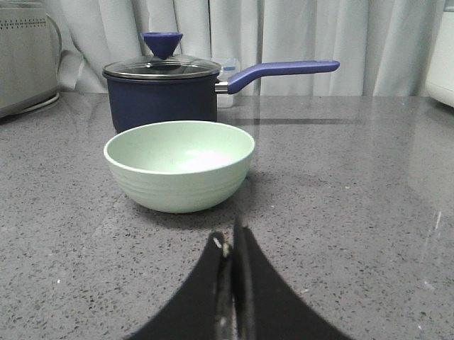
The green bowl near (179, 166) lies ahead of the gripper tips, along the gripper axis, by 25.3 centimeters.
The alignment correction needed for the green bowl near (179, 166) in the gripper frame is 5.4 centimeters left and 6.6 centimeters down.
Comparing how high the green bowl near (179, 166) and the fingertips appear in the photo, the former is higher.
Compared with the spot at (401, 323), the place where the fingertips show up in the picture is higher.
